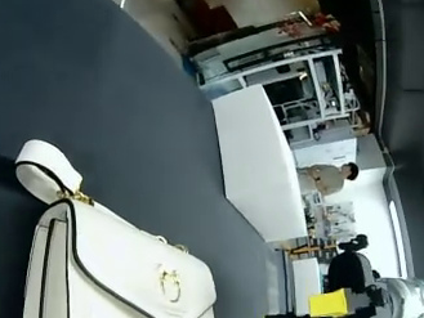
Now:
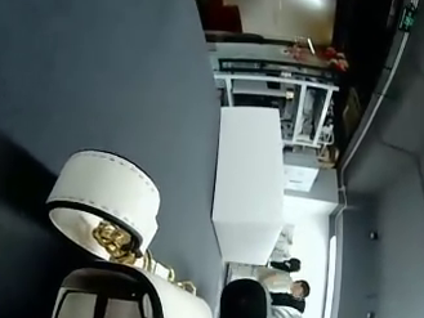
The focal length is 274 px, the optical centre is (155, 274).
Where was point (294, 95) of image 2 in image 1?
[307, 73]
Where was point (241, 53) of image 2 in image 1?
[242, 48]
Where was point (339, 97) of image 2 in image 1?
[348, 59]
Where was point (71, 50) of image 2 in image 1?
[20, 102]
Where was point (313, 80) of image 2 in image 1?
[316, 51]
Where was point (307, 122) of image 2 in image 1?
[329, 95]
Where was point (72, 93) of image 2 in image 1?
[27, 125]
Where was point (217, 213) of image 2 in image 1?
[229, 192]
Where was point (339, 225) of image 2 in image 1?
[394, 190]
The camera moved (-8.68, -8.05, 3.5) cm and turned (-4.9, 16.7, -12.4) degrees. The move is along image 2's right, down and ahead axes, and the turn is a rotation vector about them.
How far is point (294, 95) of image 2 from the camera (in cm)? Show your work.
Same point in image 1: (307, 73)
Lens distortion: too large to triangulate
Depth ≈ 265.4 cm
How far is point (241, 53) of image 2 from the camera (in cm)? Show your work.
Same point in image 1: (242, 48)
Lens distortion: too large to triangulate
Depth ≈ 253.3 cm
